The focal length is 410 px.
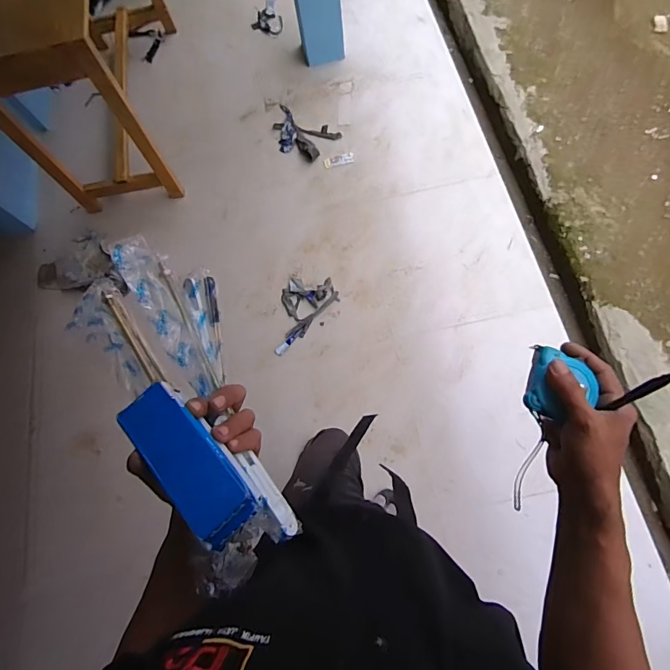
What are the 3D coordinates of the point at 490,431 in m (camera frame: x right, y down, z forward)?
(0.530, 0.330, 1.424)

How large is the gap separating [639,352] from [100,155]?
2.587m

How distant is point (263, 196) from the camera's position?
1.755 metres

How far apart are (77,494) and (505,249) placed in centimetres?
179.8

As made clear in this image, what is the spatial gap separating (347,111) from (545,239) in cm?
107.1

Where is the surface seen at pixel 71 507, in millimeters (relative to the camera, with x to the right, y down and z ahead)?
(-931, 609, 1459)

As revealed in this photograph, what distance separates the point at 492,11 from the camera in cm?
212.5

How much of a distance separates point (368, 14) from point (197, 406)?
7.897ft

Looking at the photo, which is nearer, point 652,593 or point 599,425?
point 599,425

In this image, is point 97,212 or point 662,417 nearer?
point 662,417

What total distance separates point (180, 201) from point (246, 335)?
2.348 ft

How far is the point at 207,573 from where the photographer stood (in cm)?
38.3

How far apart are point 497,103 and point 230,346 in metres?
1.741

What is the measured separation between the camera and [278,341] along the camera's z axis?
5.050 ft

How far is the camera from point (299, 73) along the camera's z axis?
1.911m

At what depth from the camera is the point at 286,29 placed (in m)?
2.017

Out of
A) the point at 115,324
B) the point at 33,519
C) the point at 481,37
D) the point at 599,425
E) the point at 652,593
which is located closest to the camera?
the point at 599,425

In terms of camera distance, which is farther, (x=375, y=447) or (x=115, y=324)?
(x=375, y=447)

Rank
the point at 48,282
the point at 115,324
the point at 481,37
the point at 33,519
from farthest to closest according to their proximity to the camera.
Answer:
1. the point at 481,37
2. the point at 48,282
3. the point at 33,519
4. the point at 115,324

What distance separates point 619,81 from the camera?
1.967 meters

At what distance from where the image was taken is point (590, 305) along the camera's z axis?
1.676 meters

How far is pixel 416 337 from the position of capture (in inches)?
59.83

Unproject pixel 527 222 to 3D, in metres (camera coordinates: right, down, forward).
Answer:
(0.893, -0.522, 1.920)
